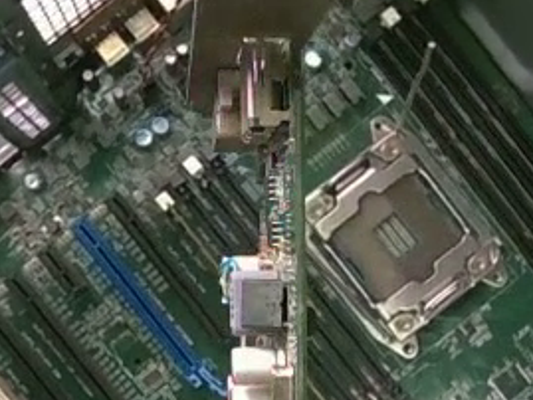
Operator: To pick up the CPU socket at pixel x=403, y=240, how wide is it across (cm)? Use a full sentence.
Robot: A gripper closing on the CPU socket at pixel x=403, y=240 needs an opening of about 8.5 cm.
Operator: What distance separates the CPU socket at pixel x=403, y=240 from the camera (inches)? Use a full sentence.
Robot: Relative to the camera, the CPU socket at pixel x=403, y=240 sits at a depth of 14.9 in.
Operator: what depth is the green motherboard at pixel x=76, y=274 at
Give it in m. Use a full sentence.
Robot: The distance from the camera to the green motherboard at pixel x=76, y=274 is 0.377 m.
